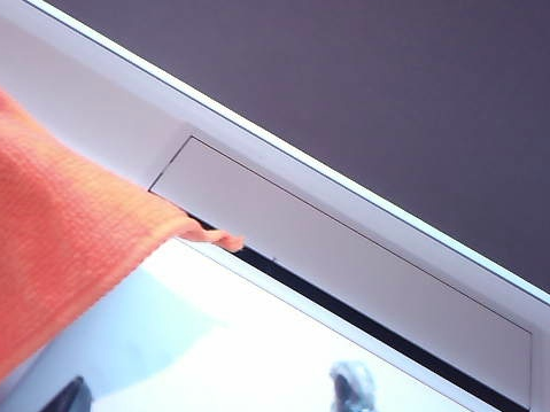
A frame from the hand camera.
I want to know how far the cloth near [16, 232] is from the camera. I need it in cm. About 16.9 centimeters.
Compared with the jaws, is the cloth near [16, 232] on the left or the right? Left.
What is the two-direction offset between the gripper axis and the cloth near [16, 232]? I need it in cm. Left: 7.2 centimeters, down: 2.1 centimeters.
